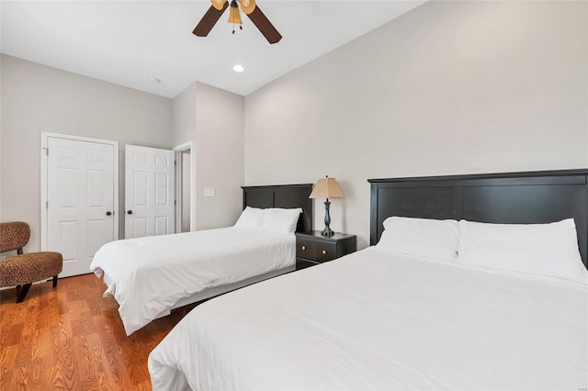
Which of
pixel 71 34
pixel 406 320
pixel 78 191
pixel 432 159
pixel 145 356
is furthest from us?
pixel 78 191

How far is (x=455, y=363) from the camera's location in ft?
2.42

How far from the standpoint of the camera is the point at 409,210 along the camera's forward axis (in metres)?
2.38

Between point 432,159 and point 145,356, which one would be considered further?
point 432,159

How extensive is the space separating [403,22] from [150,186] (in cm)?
425

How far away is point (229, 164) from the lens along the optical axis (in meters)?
4.22

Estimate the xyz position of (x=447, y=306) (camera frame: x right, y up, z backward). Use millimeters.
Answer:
(693, -498, -1121)

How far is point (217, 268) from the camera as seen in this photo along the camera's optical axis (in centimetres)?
236

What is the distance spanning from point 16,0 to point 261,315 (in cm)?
351

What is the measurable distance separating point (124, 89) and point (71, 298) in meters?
3.18

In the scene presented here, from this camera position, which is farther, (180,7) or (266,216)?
(266,216)

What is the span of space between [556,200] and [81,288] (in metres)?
4.85

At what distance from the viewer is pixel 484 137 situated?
6.62 feet

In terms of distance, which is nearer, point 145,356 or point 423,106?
point 145,356

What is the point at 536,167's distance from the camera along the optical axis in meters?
1.80

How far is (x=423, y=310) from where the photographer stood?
1077 mm

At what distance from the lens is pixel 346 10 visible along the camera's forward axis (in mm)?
2436

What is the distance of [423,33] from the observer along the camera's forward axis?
2.36 m

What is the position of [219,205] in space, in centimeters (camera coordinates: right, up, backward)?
(-123, -16, -411)

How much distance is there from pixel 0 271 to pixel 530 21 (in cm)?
534

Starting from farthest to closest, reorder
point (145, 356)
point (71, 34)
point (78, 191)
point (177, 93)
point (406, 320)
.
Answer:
point (177, 93) → point (78, 191) → point (71, 34) → point (145, 356) → point (406, 320)

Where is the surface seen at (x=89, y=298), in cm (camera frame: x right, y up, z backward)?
(-233, -118, -284)

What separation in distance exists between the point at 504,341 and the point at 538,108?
1804 millimetres
